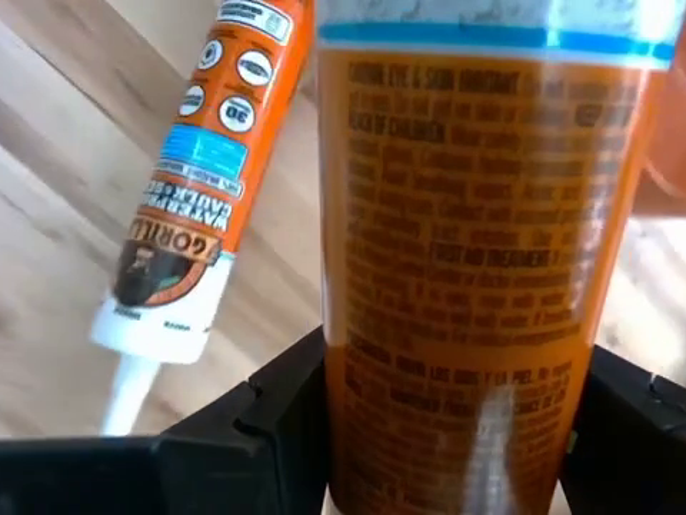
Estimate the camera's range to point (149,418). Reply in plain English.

Looking through the camera, point (149,418) is about 268 millimetres away.

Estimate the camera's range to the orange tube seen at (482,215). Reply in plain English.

Looking through the camera, the orange tube seen at (482,215) is about 53 millimetres away.

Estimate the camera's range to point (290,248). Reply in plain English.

Looking through the camera, point (290,248) is about 291 millimetres away.

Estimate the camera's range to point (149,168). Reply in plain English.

Looking through the camera, point (149,168) is about 270 millimetres away.

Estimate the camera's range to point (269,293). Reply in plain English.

Looking through the camera, point (269,293) is about 287 millimetres away.

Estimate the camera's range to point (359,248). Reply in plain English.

Looking through the camera, point (359,248) is about 63 millimetres away.

